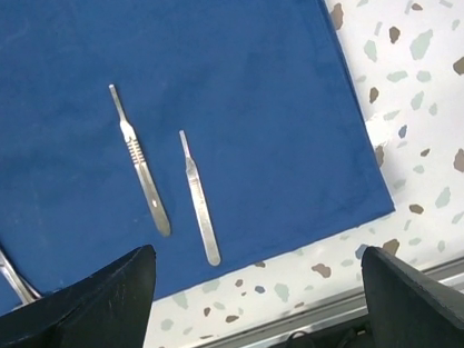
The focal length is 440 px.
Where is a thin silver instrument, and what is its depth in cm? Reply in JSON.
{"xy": [158, 214], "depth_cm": 38.4}
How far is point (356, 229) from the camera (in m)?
0.40
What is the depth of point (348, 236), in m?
0.40
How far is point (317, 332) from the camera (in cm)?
43.0
